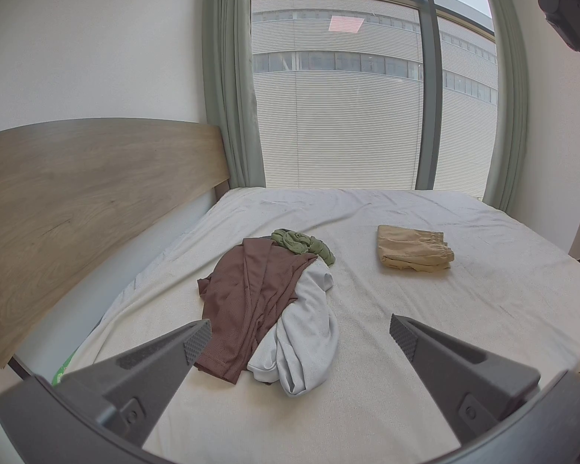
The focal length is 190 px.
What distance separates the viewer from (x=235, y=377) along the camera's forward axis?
0.872ft

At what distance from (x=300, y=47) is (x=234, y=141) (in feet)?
2.91

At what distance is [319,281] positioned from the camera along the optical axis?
0.45m

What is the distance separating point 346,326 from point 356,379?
116mm

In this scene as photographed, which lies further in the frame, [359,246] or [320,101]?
[320,101]

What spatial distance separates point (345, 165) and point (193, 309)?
4.699 ft

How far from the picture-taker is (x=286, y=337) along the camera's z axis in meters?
0.31

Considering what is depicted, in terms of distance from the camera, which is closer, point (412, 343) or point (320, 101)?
point (412, 343)

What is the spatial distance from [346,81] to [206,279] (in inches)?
62.13

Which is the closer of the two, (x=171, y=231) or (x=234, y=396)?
(x=234, y=396)

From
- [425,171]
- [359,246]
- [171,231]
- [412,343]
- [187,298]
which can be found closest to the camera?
[412,343]

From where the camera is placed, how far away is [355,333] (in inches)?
13.90

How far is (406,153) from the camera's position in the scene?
4.539 feet

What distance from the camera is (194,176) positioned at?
91.7 cm

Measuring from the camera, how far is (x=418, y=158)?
139.0 cm

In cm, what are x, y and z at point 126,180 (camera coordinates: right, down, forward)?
(-53.3, -16.2, 50.3)

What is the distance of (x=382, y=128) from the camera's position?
4.324 feet

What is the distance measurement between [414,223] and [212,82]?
151.0 centimetres

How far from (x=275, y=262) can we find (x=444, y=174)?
170.2 cm

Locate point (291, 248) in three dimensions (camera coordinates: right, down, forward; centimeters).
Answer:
(0.4, 4.7, 54.6)

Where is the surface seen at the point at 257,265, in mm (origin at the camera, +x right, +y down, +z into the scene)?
(-81, 83, 474)

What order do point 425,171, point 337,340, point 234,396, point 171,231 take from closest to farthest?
point 234,396, point 337,340, point 171,231, point 425,171

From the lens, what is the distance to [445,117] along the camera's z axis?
3.699ft
